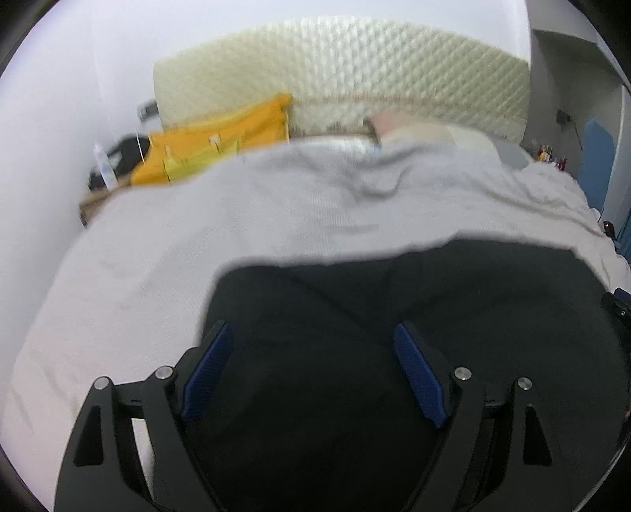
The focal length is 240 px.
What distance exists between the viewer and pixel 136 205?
1.694ft

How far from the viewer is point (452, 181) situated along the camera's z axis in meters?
0.452

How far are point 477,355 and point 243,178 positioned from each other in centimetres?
45.8

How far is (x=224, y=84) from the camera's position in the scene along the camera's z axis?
2.348ft

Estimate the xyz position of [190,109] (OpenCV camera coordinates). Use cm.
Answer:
(-51.0, -62.0, 77.2)

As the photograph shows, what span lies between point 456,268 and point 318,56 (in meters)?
0.919

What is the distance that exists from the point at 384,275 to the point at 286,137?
2.385ft

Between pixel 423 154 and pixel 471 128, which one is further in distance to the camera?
pixel 471 128

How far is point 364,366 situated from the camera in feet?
0.336

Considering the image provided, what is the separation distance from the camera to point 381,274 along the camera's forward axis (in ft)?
0.449

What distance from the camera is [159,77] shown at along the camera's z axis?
655mm

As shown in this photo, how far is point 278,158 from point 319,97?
515 millimetres

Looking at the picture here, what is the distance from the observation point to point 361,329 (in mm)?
121

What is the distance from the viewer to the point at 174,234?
1.243 ft

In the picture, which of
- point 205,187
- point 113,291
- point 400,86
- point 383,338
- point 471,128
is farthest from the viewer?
point 400,86

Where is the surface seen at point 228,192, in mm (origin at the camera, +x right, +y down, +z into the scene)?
(-157, -124, 421)

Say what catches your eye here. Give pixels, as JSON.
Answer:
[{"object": "black garment", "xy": [414, 315]}]

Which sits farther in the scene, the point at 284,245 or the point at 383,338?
the point at 284,245
